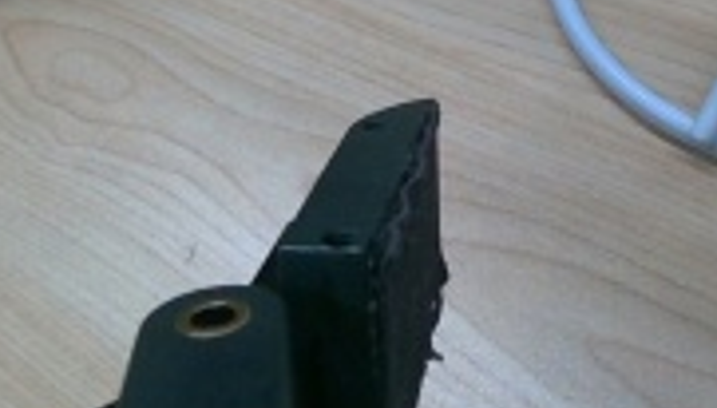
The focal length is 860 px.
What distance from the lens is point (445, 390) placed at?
15.3 cm

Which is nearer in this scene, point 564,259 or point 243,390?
point 243,390

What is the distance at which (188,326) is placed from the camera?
72 millimetres

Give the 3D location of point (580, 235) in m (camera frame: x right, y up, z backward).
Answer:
(0.042, -0.006, -0.162)

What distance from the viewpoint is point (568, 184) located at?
16.9 centimetres

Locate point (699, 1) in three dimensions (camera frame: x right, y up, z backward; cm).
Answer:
(7.8, 4.6, -18.4)

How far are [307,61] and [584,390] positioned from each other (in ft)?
0.325

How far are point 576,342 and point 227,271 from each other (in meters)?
0.069

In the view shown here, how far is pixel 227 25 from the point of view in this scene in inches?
8.44

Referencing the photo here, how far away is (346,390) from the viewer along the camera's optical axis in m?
0.077

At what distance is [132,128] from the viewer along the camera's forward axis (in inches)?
8.00

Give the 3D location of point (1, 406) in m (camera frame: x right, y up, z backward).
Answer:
(-0.061, -0.035, -0.173)

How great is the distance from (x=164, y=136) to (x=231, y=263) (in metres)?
0.039

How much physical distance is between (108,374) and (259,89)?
6.7cm

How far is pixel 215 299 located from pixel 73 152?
0.455ft

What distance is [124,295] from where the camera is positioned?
7.10 inches

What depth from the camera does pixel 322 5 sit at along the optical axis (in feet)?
0.693

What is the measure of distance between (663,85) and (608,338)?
0.059m

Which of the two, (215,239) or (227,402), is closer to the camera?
(227,402)

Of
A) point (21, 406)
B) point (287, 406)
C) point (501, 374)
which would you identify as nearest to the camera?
point (287, 406)

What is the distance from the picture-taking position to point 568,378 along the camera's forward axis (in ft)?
0.487

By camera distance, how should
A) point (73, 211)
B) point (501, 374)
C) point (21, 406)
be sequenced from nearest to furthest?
point (501, 374) → point (21, 406) → point (73, 211)
